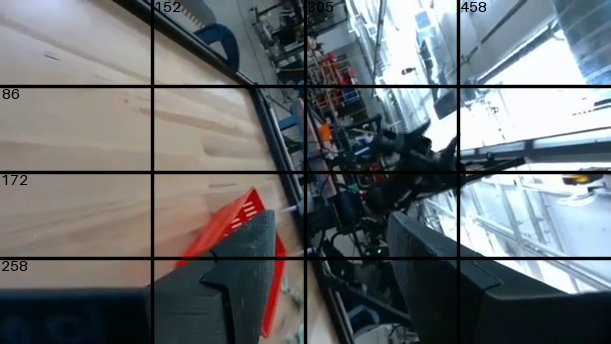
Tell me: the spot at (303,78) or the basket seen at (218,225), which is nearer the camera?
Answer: The basket seen at (218,225) is closest.
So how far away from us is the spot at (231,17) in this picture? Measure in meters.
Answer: It's about 3.04 meters away.
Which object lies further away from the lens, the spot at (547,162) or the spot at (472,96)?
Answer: The spot at (472,96) is deeper.
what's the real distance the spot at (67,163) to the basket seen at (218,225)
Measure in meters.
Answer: I get 0.14 meters.
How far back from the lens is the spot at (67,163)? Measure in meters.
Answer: 0.22 meters from the camera.
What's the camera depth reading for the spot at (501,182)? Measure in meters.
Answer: Estimated at 3.65 meters.
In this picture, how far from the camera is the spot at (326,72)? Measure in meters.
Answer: About 3.99 meters.
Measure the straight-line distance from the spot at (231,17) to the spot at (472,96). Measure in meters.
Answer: 2.77 meters
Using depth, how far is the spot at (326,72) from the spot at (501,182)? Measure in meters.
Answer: Looks like 2.52 meters.
